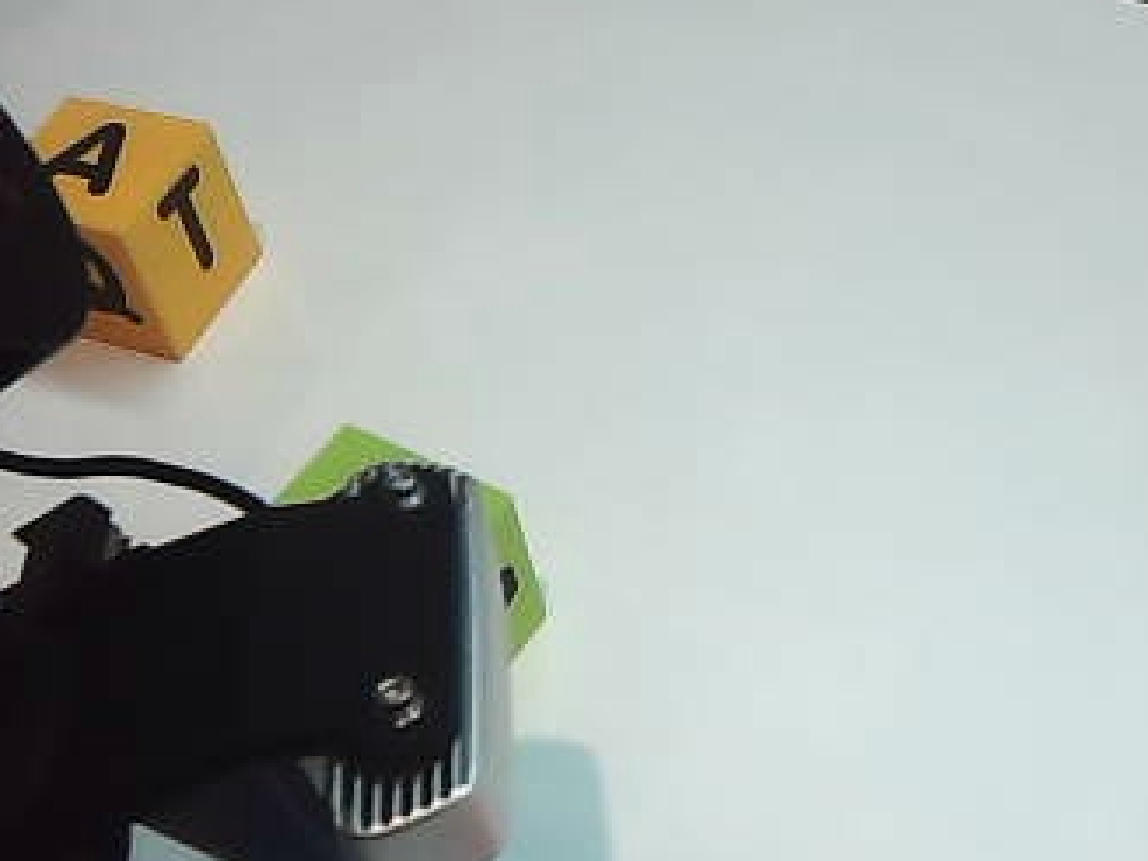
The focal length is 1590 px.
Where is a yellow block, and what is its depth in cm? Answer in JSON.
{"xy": [148, 190], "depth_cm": 45.8}
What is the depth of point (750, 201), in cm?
50.9
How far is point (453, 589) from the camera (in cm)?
23.3
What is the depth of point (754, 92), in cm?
54.0
